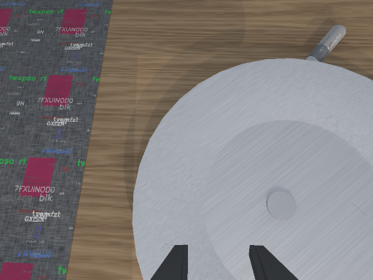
Q1. how much do i slide the jaws over and up or down so they're lined up on the battery @ (327,43)
Answer in centimeters.
A1. 12.2 cm to the right, then 7.4 cm up.

Q2. Project the fingertip-to-battery @ (327,43) vector onto the approach axis: how long is it in centimeters?
A2. 19.0 cm.

